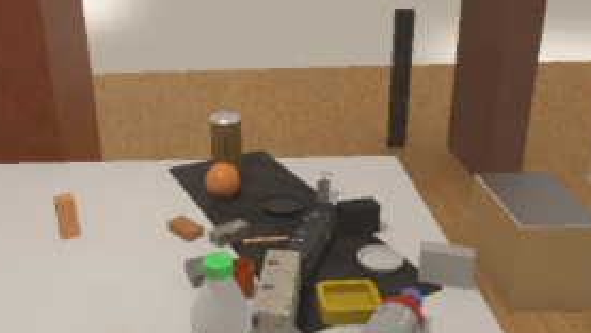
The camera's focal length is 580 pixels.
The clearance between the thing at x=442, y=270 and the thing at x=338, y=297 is 82 millimeters.
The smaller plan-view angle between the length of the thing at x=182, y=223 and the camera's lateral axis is 43 degrees.
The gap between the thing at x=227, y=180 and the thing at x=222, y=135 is 65 millimeters.
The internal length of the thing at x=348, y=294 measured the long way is 64 millimeters.
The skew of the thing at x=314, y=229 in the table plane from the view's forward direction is 19 degrees.
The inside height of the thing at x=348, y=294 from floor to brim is 15 millimeters.
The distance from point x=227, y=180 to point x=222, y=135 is 135 millimeters.
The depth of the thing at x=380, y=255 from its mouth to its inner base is 10 millimeters.
